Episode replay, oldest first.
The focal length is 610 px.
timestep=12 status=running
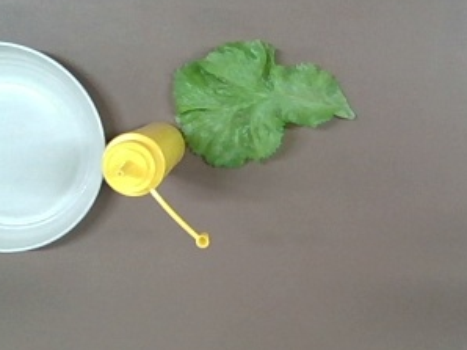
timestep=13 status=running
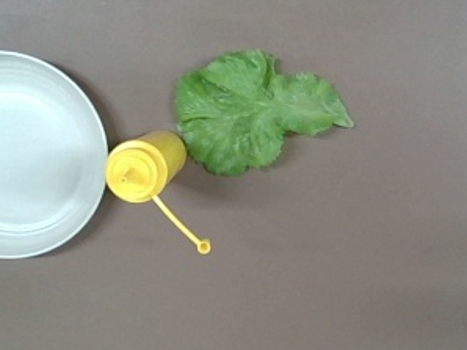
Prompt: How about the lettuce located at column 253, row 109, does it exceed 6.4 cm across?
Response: Yes

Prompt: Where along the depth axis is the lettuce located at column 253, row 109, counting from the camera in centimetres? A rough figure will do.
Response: 59 cm, roughly.

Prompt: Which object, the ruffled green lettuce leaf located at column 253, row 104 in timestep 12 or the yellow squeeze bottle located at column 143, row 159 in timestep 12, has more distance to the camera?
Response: I think the ruffled green lettuce leaf.

